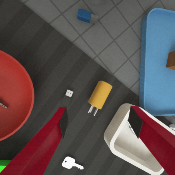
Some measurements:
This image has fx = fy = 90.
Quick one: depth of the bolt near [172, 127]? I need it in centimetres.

approx. 21.5 cm

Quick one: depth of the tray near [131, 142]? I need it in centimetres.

approx. 20.2 cm

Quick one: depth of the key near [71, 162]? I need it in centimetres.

approx. 17.8 cm

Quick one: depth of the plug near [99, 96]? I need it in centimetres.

approx. 15.4 cm

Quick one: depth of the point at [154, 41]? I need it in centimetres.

approx. 20.6 cm

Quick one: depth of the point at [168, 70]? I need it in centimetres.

approx. 21.5 cm

